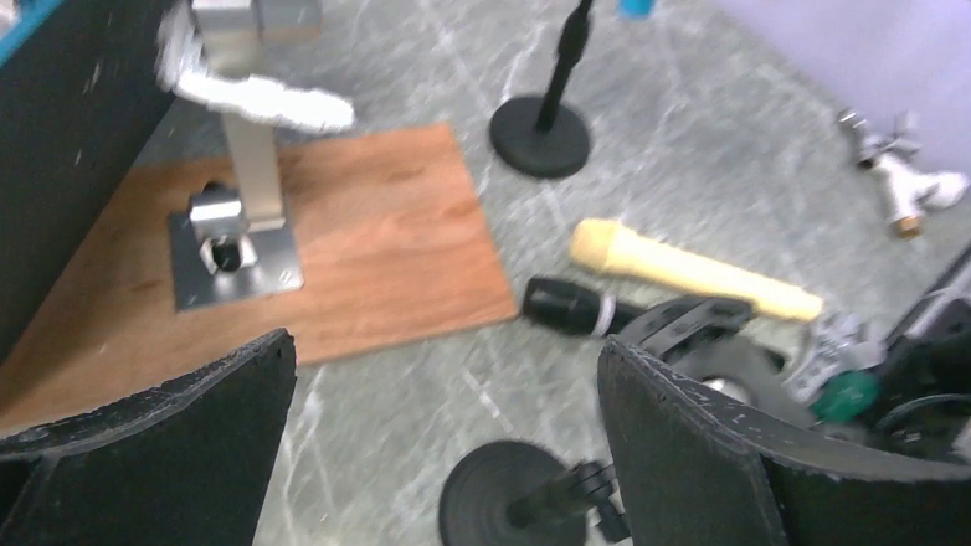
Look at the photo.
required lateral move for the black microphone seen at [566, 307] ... right
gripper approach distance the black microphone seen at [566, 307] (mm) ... 181
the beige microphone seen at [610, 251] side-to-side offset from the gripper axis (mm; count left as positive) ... -127
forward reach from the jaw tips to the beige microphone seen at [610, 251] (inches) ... 9
